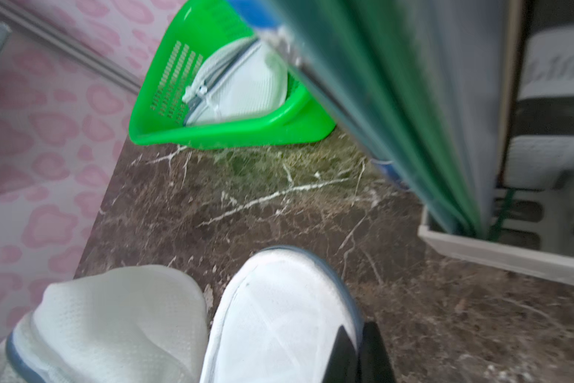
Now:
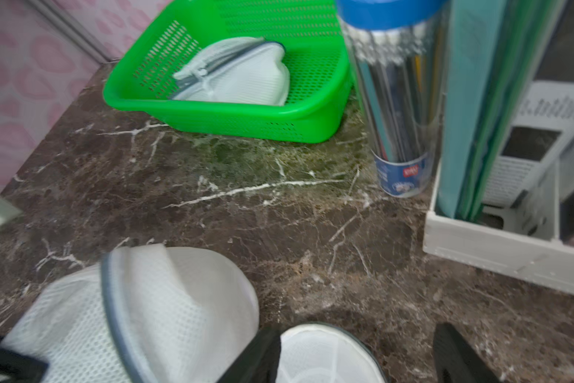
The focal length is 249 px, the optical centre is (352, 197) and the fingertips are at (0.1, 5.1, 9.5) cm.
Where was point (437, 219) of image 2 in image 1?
[429, 236]
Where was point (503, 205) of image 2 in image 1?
[541, 187]
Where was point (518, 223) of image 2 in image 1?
[563, 211]
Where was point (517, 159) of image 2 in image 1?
[542, 136]
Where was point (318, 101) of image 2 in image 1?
[301, 98]
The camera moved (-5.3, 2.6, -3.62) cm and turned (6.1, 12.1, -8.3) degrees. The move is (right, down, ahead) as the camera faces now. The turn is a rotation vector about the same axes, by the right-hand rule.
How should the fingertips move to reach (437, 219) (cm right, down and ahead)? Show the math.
In image 1: (429, 236)
Lens distortion: small
With the camera's turn undone = (429, 236) rotated by (-6.1, -12.1, 8.3) degrees = (367, 269)
Shift in x = 367 - 437 = -70 px
Pixels from centre = 367 - 352 = 15 px
Depth = (focal length · move right - pixels from centre · move ahead) / shift = (249 · (-5.3) - 15 · (-3.62)) / (-70) = (-1319.7 - (-54.3)) / (-70) = -1265.4 / (-70) = 18.1 cm
Right of the camera = (x - centre x) · depth / focal length = (437 - 352) · 18.1 / 249 = 6.2 cm
Down from the camera = (y - centre y) · depth / focal length = (219 - 197) · 18.1 / 249 = 1.6 cm
Offset = (right, down, depth) - fingertips = (6.2, 1.6, 18.1) - (0.1, 5.1, 9.5) = (6.1, -3.5, 8.6) cm
Is that point where the fingertips would close? no
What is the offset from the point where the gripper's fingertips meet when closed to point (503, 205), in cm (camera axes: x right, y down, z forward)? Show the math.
In image 1: (541, 187)
Lens distortion: small
With the camera's turn undone = (541, 187) rotated by (-6.1, -12.1, 8.3) degrees = (467, 234)
Shift in x = 467 - 503 = -36 px
Pixels from centre = 467 - 352 = 115 px
Depth = (focal length · move right - pixels from centre · move ahead) / shift = (249 · (-5.3) - 115 · (-3.62)) / (-36) = (-1319.7 - (-416.3)) / (-36) = -903.4 / (-36) = 25.1 cm
Right of the camera = (x - centre x) · depth / focal length = (503 - 352) · 25.1 / 249 = 15.2 cm
Down from the camera = (y - centre y) · depth / focal length = (205 - 197) · 25.1 / 249 = 0.8 cm
Offset = (right, down, depth) - fingertips = (15.2, 0.8, 25.1) - (0.1, 5.1, 9.5) = (15.1, -4.3, 15.6) cm
Is that point where the fingertips would close? no
